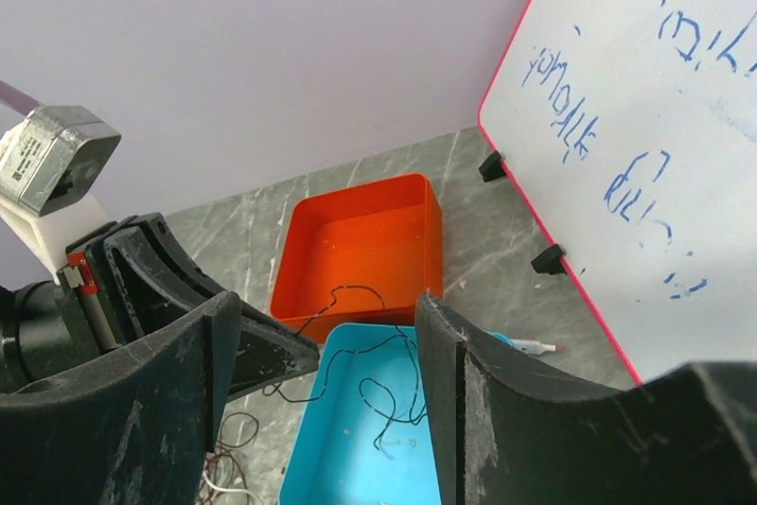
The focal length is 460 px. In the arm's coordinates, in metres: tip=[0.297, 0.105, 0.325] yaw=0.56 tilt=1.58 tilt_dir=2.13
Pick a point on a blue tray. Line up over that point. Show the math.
Blue tray: at (340, 472)
Spot straight below the gripper: (497, 504)
Error right in the picture ≈ -0.138 m
Error up in the picture ≈ 0.037 m
Picture right, in the arm's axes = (cos(yaw), sin(yaw)) = (cos(0.56), sin(0.56)) = (0.847, 0.531)
Picture up, in the arm's axes = (-sin(yaw), cos(yaw)) = (-0.531, 0.847)
Move = error right × picture right + error up × picture up = -0.138 × (0.847, 0.531) + 0.037 × (-0.531, 0.847) = (-0.137, -0.042) m
Goal = tip + move = (0.297, 0.105) + (-0.137, -0.042) = (0.160, 0.063) m
Length of the move = √((-0.137)² + (-0.042)²) = 0.143 m
Already lined up (within 0.02 m)? 0.143 ≥ 0.02, so no
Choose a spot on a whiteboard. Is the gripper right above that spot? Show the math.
Whiteboard: at (634, 107)
Spot straight below the gripper: (497, 504)
Error right in the picture ≈ 0.183 m
Error up in the picture ≈ 0.242 m
Picture right, in the arm's axes = (cos(yaw), sin(yaw)) = (cos(0.56), sin(0.56)) = (0.847, 0.531)
Picture up, in the arm's axes = (-sin(yaw), cos(yaw)) = (-0.531, 0.847)
Move = error right × picture right + error up × picture up = 0.183 × (0.847, 0.531) + 0.242 × (-0.531, 0.847) = (0.026, 0.302) m
Goal = tip + move = (0.297, 0.105) + (0.026, 0.302) = (0.323, 0.407) m
Length of the move = √(0.026² + 0.302²) = 0.303 m
Lined up (within 0.02 m)? 0.303 ≥ 0.02, so no
